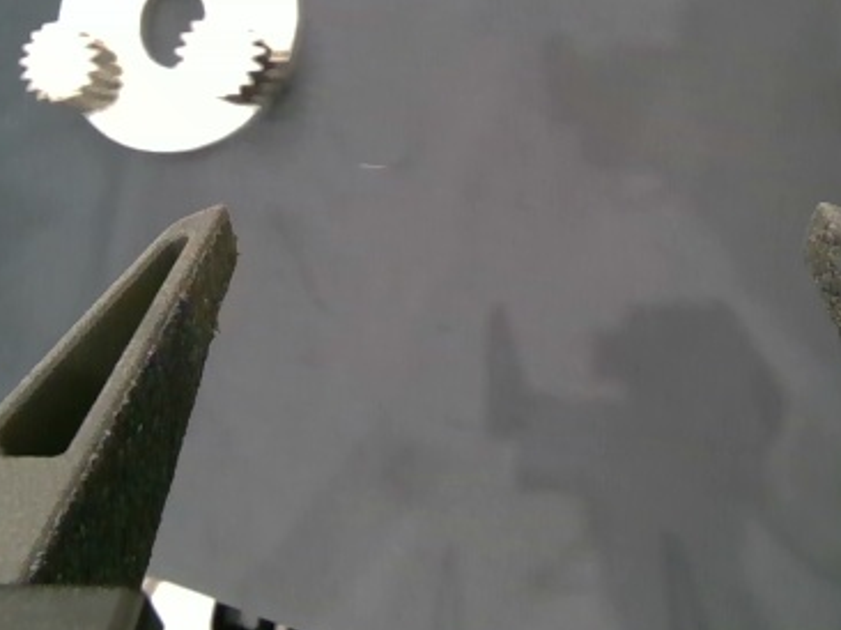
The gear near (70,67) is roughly 2.1 in across.
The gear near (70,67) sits 15.6 in from the camera.
